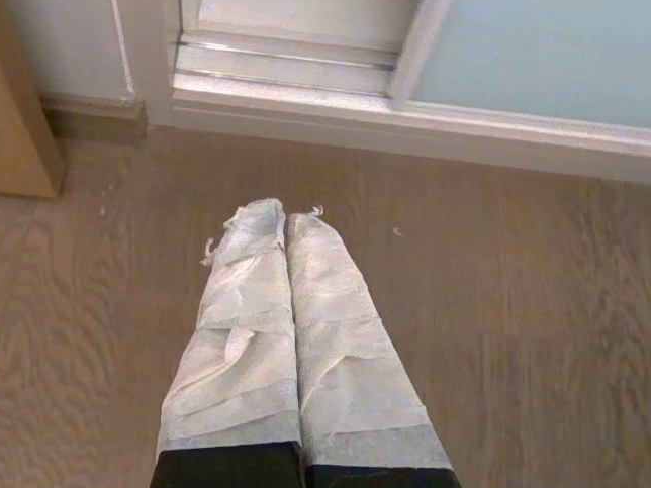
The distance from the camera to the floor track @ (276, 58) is 33.3 inches.
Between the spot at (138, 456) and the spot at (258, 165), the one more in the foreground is the spot at (138, 456).
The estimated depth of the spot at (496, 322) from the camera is 32.4 inches.
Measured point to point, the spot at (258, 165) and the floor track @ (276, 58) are 5.4 inches apart.
